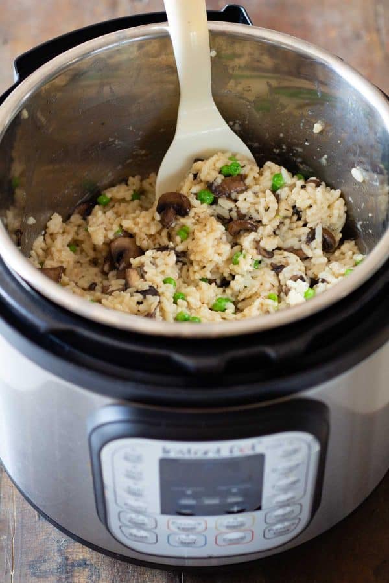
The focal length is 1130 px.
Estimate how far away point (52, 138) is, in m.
0.82
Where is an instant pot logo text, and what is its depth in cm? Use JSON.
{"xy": [209, 450], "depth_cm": 62.2}
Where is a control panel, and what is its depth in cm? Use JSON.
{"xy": [209, 493], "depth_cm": 64.9}
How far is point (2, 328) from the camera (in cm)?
64.6
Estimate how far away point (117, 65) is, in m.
0.82
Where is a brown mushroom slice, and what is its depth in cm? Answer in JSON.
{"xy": [228, 186], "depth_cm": 83.4}
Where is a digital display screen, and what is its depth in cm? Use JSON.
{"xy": [211, 485], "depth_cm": 64.4}
